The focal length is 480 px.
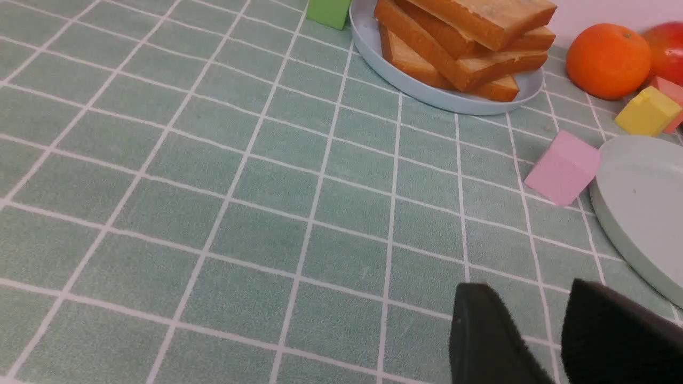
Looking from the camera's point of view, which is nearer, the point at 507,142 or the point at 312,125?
the point at 312,125

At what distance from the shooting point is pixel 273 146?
1.008 feet

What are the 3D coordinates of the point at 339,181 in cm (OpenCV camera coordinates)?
(-0.3, -1.1, 30.2)

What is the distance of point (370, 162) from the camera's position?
1.061ft

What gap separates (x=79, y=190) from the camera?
0.798 ft

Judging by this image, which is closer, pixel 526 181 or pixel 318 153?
pixel 318 153

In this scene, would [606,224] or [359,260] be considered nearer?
[359,260]

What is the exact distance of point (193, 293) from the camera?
0.22 m

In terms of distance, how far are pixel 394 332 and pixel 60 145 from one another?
201 mm

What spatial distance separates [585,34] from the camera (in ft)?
1.58

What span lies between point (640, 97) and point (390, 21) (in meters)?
0.24

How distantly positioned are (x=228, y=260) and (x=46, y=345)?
8.3cm

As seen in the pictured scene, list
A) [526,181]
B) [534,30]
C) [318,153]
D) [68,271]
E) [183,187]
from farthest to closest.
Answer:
[534,30] → [526,181] → [318,153] → [183,187] → [68,271]

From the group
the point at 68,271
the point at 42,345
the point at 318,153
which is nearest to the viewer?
the point at 42,345

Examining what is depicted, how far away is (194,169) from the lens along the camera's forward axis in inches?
10.82

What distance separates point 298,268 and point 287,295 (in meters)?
0.02

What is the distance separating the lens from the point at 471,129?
389mm

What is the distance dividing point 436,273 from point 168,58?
23.3cm

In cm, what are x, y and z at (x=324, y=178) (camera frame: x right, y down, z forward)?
(-1.3, -1.2, 30.1)

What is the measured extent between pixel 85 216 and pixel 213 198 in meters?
0.06

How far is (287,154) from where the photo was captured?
0.30 metres

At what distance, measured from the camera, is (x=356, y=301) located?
0.806ft

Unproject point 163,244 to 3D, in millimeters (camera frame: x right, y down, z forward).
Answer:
(-89, 23, 236)
